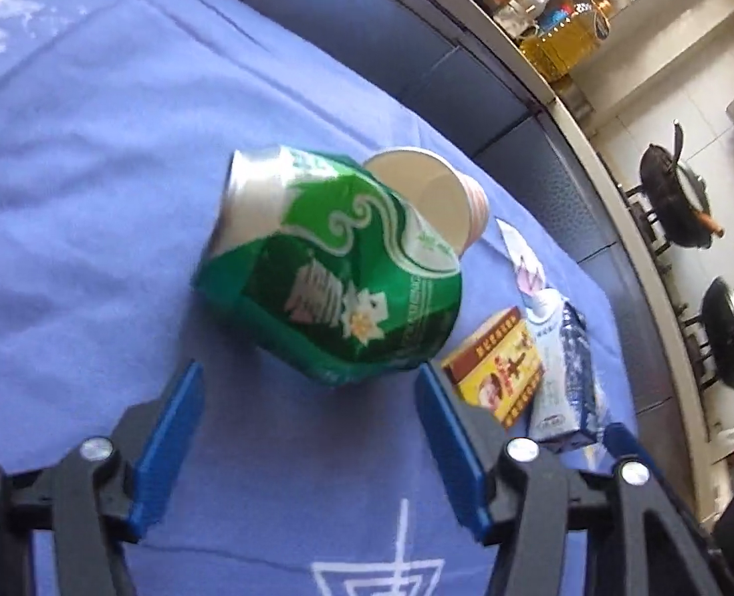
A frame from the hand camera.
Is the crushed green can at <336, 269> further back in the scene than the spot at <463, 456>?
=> Yes
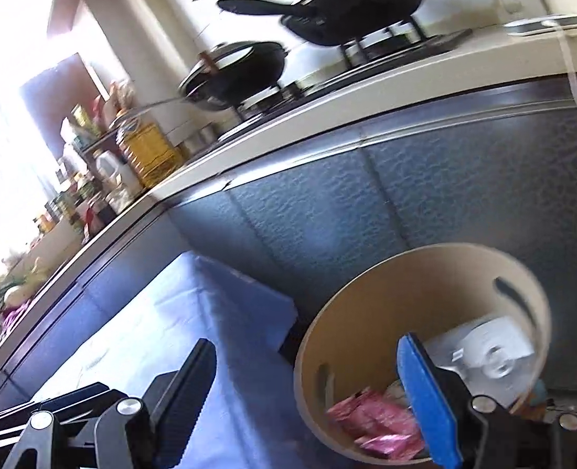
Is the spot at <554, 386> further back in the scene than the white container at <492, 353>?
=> Yes
